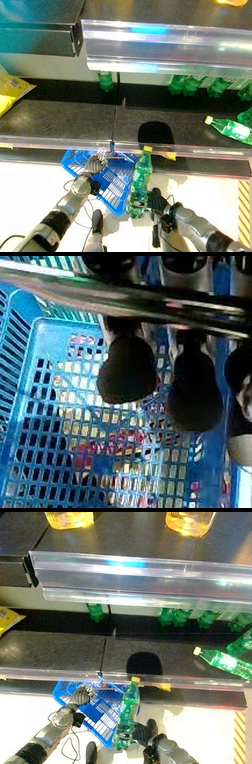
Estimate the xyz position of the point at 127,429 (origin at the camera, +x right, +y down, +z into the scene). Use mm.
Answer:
(2, 59, 449)

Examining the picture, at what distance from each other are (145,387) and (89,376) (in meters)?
0.34

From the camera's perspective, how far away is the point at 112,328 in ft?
0.46

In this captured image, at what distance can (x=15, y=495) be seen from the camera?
1.437 feet

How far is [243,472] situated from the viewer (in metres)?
0.19

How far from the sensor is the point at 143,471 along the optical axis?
0.43 metres

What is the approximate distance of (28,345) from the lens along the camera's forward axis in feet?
1.60

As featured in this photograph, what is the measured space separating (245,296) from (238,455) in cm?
5.9

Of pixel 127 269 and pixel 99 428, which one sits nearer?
pixel 127 269

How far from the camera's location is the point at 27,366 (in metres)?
0.48

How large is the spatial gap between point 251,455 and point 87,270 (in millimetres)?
85

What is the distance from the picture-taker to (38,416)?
0.46 metres

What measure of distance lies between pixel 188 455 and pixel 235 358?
313mm

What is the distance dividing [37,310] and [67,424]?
14.9 centimetres

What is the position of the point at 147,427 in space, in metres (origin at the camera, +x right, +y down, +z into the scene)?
(0.025, 0.056, 0.446)

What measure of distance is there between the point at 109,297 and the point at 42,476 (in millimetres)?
364

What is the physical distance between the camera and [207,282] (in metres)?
0.13

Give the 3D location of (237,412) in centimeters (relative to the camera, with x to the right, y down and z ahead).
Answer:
(4.1, 1.1, 12.9)

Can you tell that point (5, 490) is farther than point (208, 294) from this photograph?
Yes

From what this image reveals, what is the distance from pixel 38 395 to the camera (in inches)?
18.54
